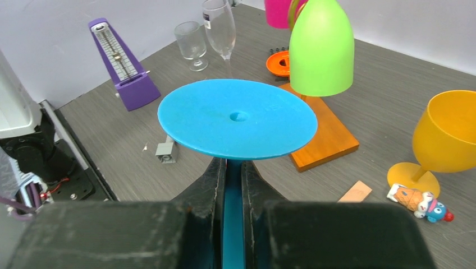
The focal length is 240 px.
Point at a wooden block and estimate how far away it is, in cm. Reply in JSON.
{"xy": [333, 143], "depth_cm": 44.4}
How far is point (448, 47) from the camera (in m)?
0.549
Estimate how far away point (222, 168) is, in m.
0.118
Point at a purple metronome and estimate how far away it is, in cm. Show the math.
Pixel: (136, 88)
Edges: (107, 69), (133, 54)
Size in pixels = sqrt((133 - 107)^2 + (69 - 54)^2) = 30 px
Real size: about 6.7 cm
Depth = focal length * real size / size in pixels = 240 * 6.7 / 30 = 53.6 cm
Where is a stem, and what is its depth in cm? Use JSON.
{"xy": [415, 179], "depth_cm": 38.8}
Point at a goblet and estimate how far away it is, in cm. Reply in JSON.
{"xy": [440, 156], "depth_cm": 28.7}
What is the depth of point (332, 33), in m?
0.273
